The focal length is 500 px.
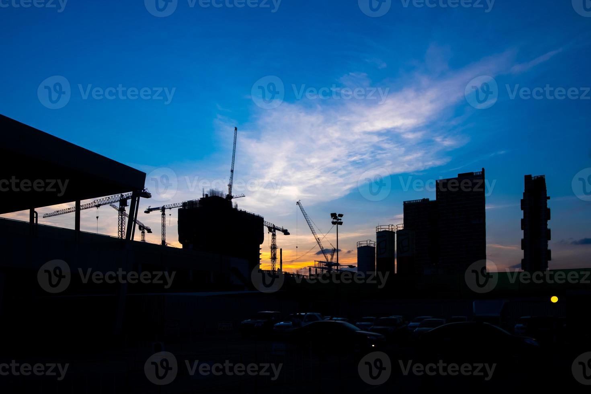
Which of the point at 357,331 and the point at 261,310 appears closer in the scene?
the point at 357,331

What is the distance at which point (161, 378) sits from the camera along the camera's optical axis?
15.6 meters

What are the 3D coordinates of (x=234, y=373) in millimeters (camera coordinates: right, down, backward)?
(-2168, 6235, -17625)

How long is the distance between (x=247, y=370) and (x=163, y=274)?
59.1 m

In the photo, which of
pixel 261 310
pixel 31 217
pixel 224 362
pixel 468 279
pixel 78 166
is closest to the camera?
pixel 224 362

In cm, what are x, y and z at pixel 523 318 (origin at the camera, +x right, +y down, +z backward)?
(1532, 817, -3347)

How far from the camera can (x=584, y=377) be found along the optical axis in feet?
52.0

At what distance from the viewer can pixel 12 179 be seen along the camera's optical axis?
32.1 m

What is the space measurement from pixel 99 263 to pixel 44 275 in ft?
13.6

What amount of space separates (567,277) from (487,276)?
855cm

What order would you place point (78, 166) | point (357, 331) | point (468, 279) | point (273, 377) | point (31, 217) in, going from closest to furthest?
point (273, 377), point (357, 331), point (78, 166), point (31, 217), point (468, 279)

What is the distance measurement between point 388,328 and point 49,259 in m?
22.2

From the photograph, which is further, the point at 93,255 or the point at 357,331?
the point at 93,255

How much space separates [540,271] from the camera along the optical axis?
55.5 meters

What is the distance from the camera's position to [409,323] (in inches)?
1496

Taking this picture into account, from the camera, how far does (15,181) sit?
32.5 metres

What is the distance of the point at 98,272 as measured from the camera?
108ft

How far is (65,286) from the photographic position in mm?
37938

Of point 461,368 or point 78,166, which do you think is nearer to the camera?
point 461,368

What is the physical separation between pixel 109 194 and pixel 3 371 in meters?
19.7

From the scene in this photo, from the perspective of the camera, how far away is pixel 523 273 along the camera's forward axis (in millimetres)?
57156

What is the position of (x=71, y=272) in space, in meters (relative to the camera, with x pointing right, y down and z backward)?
(-14.49, 4.90, -32.22)

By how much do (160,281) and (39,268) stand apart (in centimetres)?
4167
